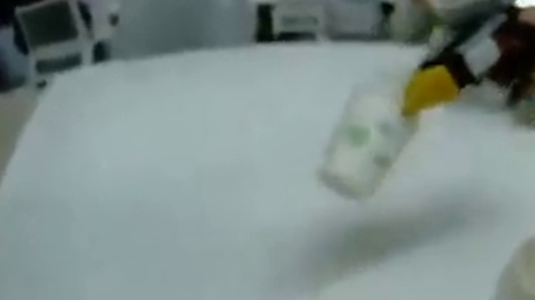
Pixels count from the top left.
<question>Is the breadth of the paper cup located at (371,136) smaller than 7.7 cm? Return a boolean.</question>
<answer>true</answer>
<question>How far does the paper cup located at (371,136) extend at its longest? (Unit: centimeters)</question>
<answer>9.8 cm</answer>
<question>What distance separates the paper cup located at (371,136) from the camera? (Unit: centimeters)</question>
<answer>27.5 cm</answer>
